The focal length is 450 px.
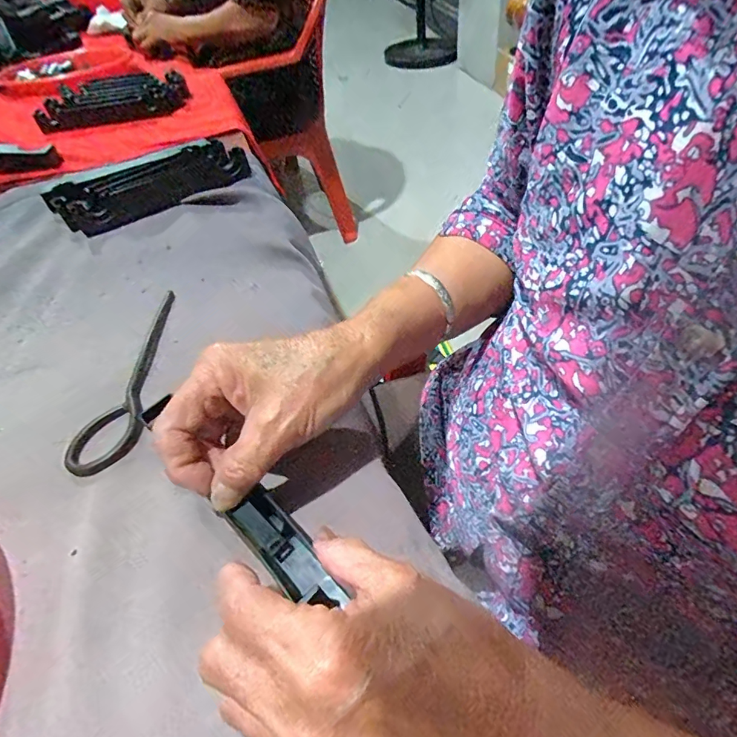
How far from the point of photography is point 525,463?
26.4 cm

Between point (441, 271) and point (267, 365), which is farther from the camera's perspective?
point (441, 271)

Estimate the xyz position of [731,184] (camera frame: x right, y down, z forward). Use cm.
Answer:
(11.4, -5.8, 13.8)

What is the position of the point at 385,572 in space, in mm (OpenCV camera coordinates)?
(7, 85, 191)

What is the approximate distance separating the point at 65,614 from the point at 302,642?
0.167 metres

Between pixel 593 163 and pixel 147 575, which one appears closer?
pixel 593 163

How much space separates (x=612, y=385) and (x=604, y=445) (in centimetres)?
2.9

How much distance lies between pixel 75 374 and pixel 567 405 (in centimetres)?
36.0

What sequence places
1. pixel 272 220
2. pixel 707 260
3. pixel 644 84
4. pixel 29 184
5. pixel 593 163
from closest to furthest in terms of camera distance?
pixel 707 260 → pixel 644 84 → pixel 593 163 → pixel 272 220 → pixel 29 184

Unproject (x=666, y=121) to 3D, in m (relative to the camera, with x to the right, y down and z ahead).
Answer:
(0.109, -0.090, 0.161)

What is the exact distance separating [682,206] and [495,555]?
219mm

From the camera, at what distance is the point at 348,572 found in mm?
200

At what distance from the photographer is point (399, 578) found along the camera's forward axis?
18.7cm

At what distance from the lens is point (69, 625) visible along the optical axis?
9.41 inches

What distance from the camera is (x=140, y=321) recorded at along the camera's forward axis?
0.403 m

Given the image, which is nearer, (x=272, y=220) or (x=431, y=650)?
(x=431, y=650)

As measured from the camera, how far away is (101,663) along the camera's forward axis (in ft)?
0.735

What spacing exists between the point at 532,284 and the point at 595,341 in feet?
0.181

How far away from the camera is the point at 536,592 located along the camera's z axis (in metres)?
0.270

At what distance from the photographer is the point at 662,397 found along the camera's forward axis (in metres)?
0.175

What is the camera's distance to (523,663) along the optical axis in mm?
161

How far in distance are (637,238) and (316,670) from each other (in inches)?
7.73

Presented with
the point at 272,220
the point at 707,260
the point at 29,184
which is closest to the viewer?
the point at 707,260
